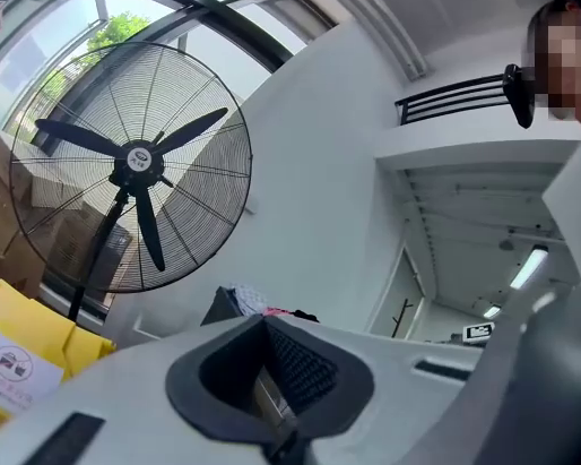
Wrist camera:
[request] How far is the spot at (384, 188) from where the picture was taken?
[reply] About 170.2 centimetres.
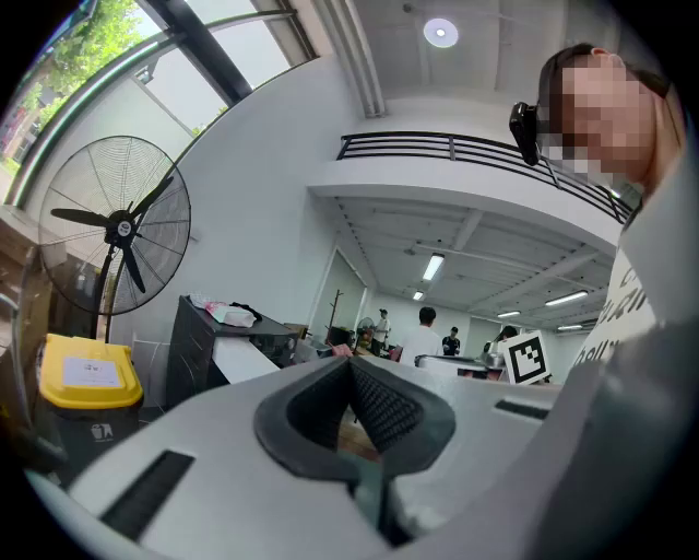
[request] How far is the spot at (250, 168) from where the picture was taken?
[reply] About 113.9 centimetres.
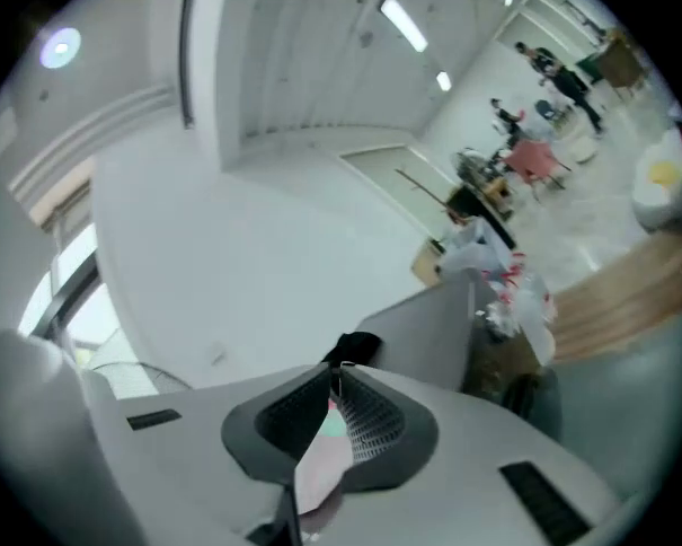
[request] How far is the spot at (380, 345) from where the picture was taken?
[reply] About 39.9 centimetres.
